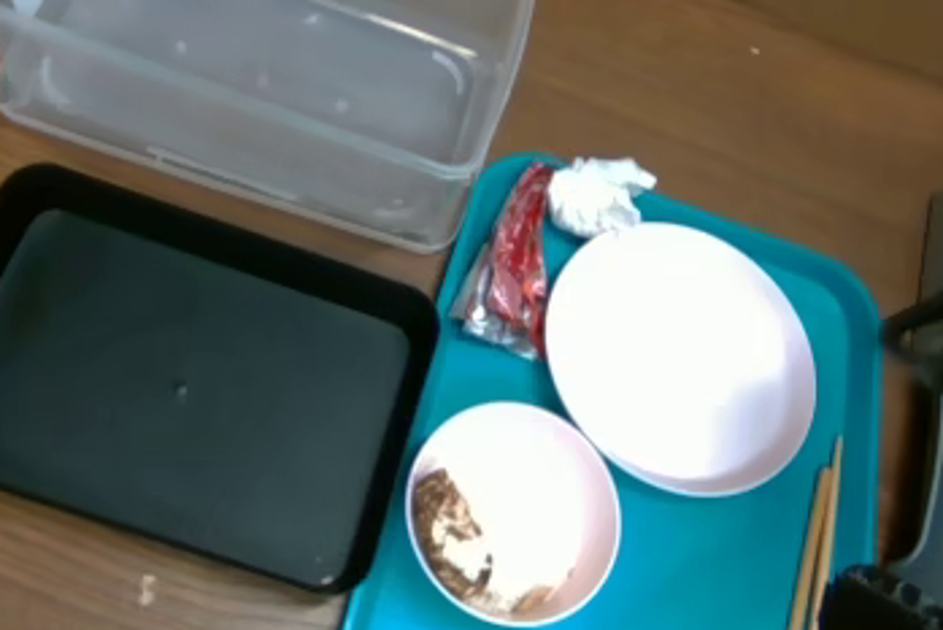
Give me the range from the camera to the bowl at <506, 471>.
[A] 512 mm [B] 245 mm [C] 56 mm [D] 118 mm
[A]

how wide the bowl at <506, 471> is?
[A] 256 mm [B] 118 mm
[B]

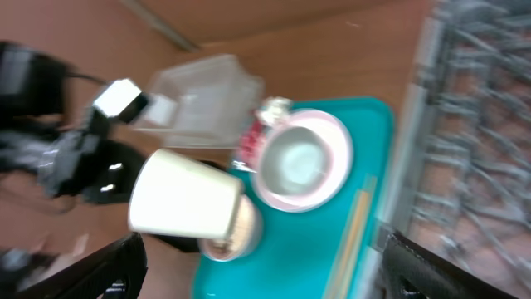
Give me the range from the camera to the bowl at <294, 161>.
[A] 270 mm [B] 485 mm [C] 1568 mm [D] 872 mm
[B]

